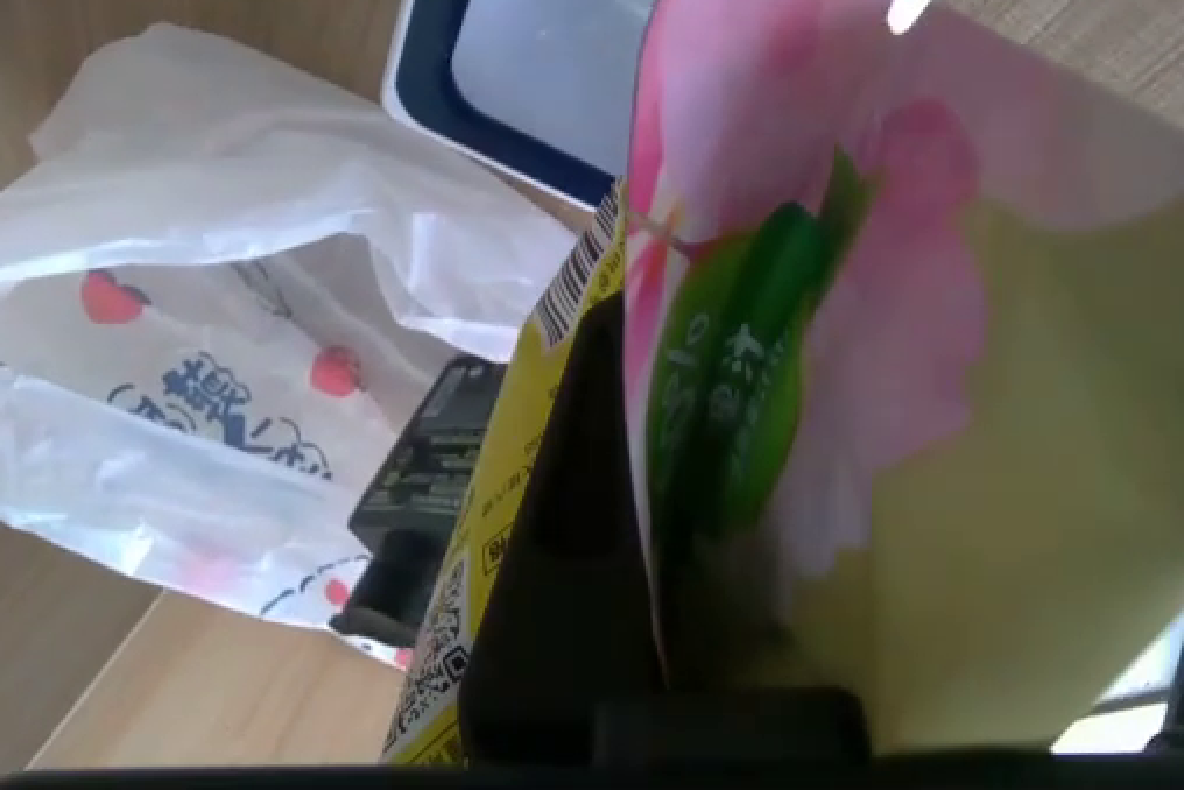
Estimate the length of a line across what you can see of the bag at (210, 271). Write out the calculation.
Actual span ≈ 19.8 cm
Endpoints: (55, 541), (319, 83)
Span in the image = √((319 − 55)² + (541 − 83)²) = 529 px
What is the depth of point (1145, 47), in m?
0.18
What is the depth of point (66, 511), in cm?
28.2
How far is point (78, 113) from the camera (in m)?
0.28
